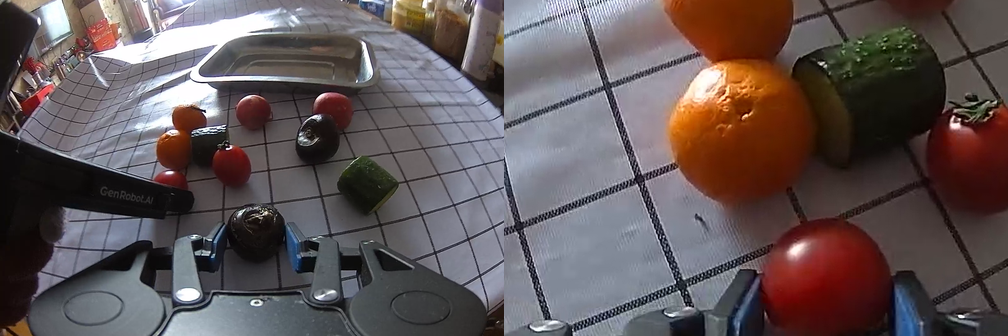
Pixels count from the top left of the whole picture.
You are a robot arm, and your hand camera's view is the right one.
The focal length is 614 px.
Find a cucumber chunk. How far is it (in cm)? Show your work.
Location: (874, 93)
Edges: (815, 114), (943, 72)
Apparent span = sqrt((943 - 815)^2 + (114 - 72)^2) = 135 px
Real span: about 3.9 cm
Distance = focal length * real span / apparent span = 614 * 3.9 / 135 = 17.7 cm
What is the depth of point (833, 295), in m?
0.139
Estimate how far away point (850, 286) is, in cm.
13.9
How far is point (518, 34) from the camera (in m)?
0.193
